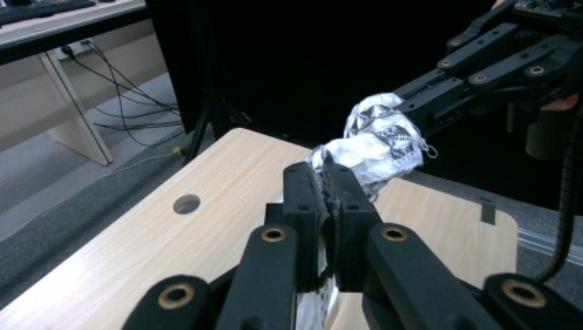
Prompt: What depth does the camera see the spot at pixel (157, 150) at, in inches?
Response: 68.0 inches

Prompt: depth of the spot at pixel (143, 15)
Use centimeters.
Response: 111.5 centimeters

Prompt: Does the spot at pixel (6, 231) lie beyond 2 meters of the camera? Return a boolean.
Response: False

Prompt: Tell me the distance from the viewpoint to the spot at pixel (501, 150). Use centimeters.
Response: 108.3 centimeters

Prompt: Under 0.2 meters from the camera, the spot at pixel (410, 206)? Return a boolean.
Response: False

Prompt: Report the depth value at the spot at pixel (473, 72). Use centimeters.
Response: 18.0 centimeters

